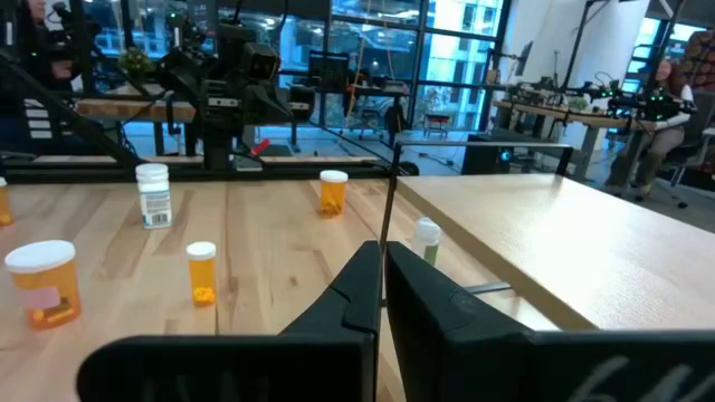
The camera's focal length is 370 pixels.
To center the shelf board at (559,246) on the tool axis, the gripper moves 11.5 cm to the right and 4.9 cm down.
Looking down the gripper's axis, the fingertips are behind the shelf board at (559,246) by 10.5 cm.
